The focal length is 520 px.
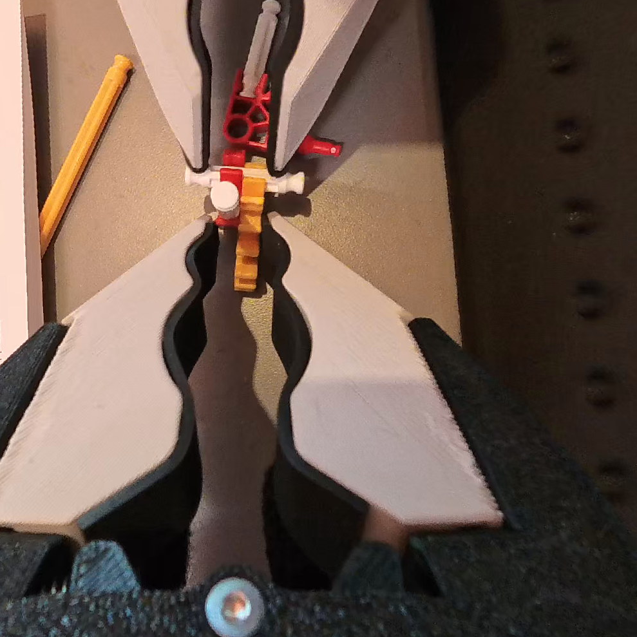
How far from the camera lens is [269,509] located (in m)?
0.154

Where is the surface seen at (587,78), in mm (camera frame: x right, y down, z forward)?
(69, -63, 142)

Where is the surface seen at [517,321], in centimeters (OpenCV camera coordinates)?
(5.0, 0.0, 14.3)

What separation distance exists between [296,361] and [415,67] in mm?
109

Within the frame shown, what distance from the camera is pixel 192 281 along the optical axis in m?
0.102

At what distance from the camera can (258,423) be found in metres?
0.155

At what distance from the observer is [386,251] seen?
6.23 inches

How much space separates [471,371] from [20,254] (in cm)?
12.5

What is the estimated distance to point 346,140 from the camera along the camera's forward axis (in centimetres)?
15.9

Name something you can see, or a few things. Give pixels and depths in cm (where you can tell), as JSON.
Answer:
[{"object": "thin yellow plastic rod", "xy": [84, 147], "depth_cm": 15.1}, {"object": "tan tabletop", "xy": [364, 261]}]

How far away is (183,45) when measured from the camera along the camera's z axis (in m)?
0.108

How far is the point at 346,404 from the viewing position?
0.081m

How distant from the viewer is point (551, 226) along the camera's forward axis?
0.461 ft
